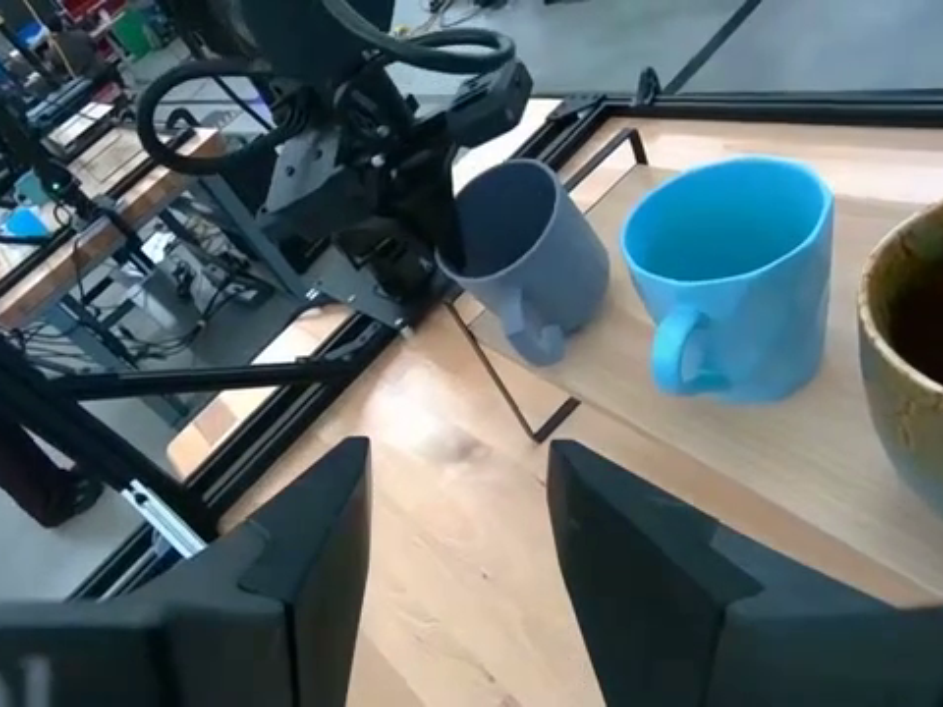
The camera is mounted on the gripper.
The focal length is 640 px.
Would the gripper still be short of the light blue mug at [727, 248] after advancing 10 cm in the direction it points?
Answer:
Yep.
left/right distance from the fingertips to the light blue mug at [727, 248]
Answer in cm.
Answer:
From here, 15.6 cm to the right.
